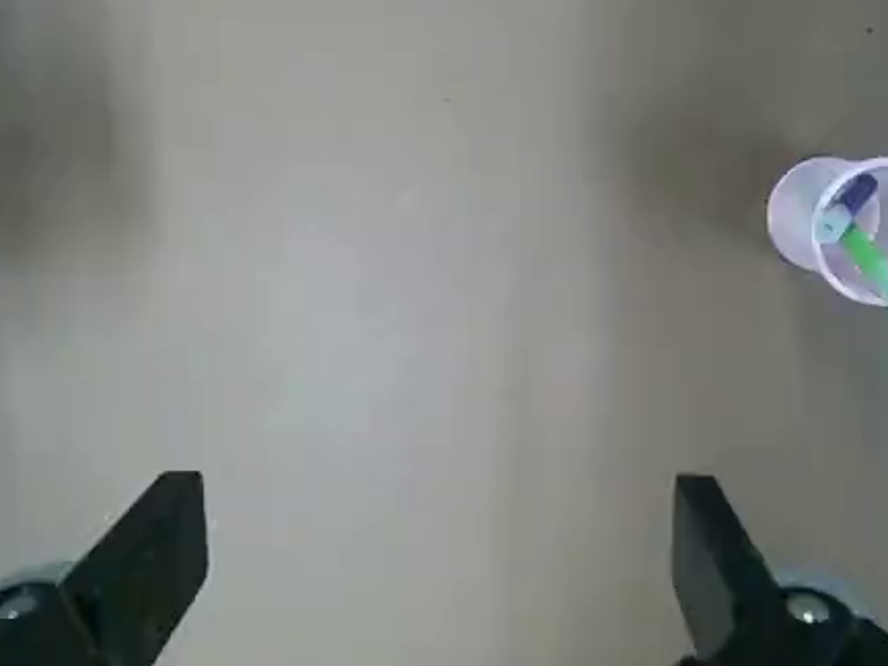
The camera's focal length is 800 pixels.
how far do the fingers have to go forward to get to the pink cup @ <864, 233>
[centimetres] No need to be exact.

Something like 35 cm.

